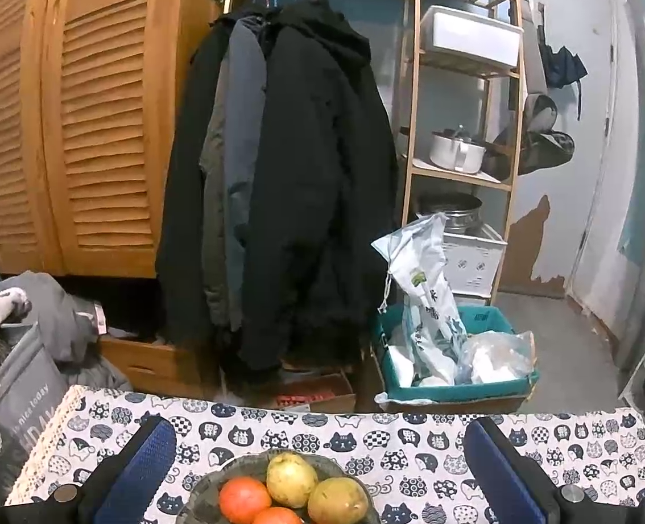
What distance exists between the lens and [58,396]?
0.487m

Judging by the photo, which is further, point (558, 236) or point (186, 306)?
point (558, 236)

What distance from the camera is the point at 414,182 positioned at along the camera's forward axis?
3.599 ft

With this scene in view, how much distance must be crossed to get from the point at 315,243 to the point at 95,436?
1.670ft

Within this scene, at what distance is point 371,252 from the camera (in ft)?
2.308

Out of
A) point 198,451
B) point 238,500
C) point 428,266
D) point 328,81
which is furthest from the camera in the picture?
point 428,266

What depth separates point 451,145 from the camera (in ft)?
2.717

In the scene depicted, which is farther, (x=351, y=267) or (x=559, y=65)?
(x=559, y=65)

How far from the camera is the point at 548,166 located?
835 millimetres

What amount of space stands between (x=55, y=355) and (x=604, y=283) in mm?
2386

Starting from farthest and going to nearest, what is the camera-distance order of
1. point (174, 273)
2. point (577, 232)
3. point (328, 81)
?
point (577, 232) > point (174, 273) > point (328, 81)

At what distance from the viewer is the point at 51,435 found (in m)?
0.388

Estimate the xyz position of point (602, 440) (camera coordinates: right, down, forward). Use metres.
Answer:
(0.549, 0.313, 0.445)

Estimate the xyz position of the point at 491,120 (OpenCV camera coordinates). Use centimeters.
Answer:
(54.8, -48.4, 99.1)

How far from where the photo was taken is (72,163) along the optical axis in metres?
0.657

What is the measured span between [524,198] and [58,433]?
1999 mm

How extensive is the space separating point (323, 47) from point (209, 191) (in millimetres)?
367

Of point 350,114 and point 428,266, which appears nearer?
point 350,114

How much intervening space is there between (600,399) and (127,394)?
1611mm

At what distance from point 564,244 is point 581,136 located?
0.637m

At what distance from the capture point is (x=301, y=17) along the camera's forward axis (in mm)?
562

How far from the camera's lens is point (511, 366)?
0.669 metres

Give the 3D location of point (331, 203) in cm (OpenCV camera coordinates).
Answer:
(1.6, -11.0, 64.8)
